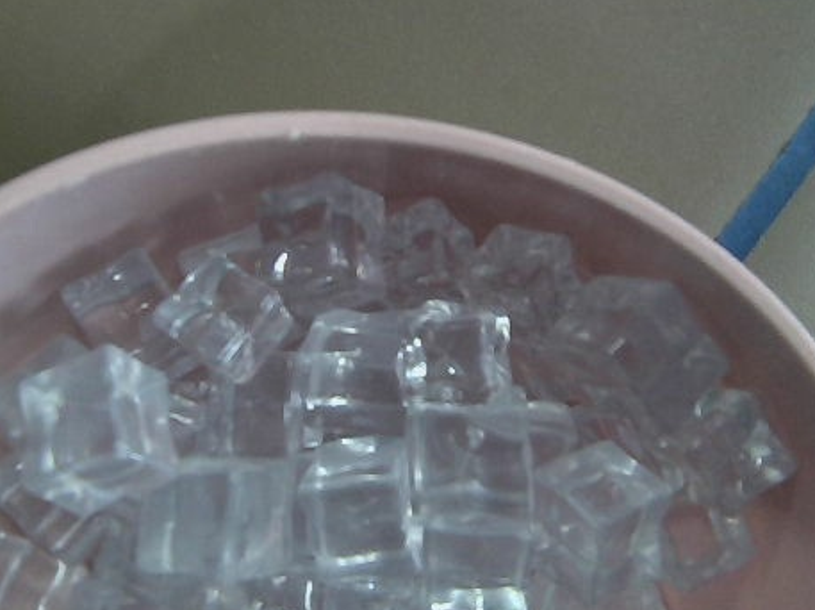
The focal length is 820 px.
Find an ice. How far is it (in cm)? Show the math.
Location: (98, 434)
Endpoints: (66, 362), (122, 496)
Apparent size = sqrt((122 - 66)^2 + (496 - 362)^2) = 145 px
Real size ≈ 2.8 cm
Depth = focal length * real size / apparent size = 820 * 2.8 / 145 = 15.8 cm
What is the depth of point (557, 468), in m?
0.171
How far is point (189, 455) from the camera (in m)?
0.167
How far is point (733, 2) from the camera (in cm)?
21.5
